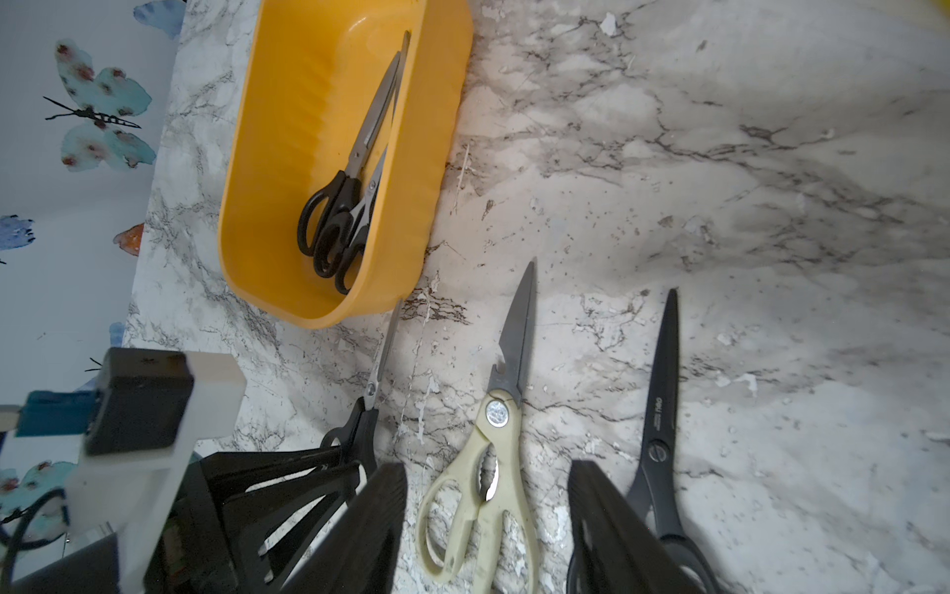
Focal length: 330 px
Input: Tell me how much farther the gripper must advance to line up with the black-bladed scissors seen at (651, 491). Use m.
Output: 0.045
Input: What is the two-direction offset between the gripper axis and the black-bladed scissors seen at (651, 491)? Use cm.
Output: right by 8.5, down by 6.7
